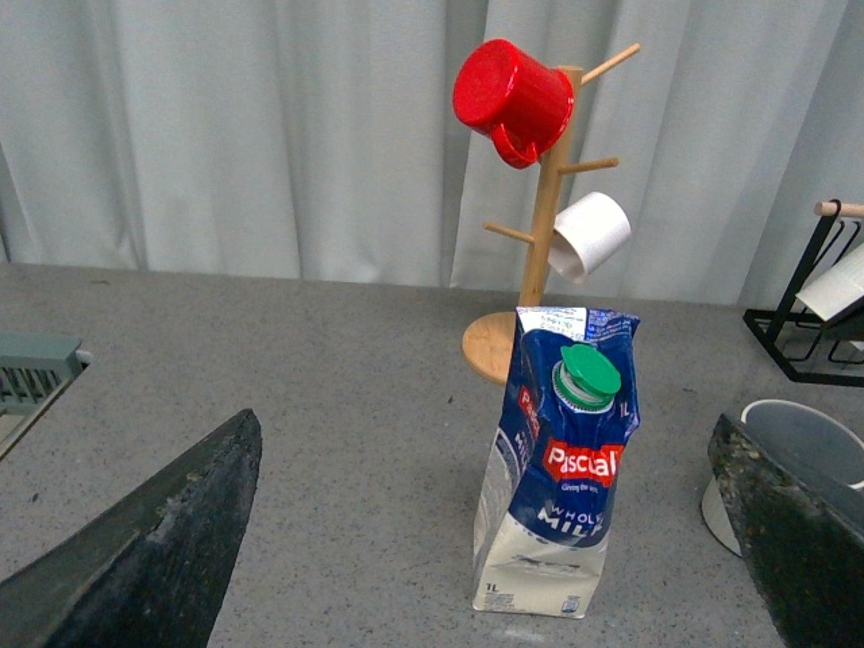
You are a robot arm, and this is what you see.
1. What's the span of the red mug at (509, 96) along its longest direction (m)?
0.094 meters.
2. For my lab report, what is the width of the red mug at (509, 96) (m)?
0.067 meters.
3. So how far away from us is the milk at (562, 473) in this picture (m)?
0.254 meters.
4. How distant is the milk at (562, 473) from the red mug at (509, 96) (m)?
0.271 meters.
